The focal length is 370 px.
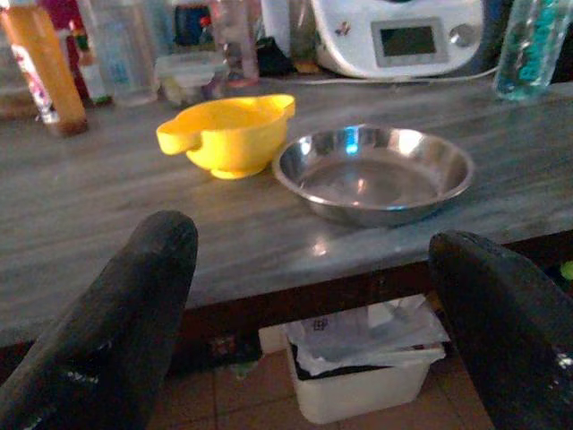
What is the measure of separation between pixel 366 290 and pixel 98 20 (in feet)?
1.813

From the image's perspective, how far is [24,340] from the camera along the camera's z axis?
211 millimetres

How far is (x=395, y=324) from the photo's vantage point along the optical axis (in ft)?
2.436

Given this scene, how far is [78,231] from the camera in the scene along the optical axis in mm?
287

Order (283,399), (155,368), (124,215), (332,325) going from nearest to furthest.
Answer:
(155,368) → (124,215) → (332,325) → (283,399)

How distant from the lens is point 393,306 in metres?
0.769

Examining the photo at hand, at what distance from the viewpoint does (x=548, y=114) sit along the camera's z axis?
446mm

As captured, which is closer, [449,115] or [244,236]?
[244,236]

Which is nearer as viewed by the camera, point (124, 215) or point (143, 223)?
point (143, 223)

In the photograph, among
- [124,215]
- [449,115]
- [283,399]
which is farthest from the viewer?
[283,399]

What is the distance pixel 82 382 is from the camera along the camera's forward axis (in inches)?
2.12

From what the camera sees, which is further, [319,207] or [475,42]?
[475,42]

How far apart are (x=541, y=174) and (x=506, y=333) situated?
31.5 centimetres

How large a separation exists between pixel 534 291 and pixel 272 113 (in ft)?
1.099

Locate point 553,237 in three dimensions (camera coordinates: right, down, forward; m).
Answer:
(0.197, 0.018, 0.268)

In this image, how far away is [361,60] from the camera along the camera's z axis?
0.585 m

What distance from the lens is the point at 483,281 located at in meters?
0.076

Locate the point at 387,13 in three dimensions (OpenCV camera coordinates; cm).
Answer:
(16.3, -33.0, 59.7)

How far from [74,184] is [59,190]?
15mm

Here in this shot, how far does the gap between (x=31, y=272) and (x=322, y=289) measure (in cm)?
19.8

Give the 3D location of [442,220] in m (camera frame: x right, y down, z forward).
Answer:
(0.114, 0.005, 0.268)

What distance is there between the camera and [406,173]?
1.066 ft
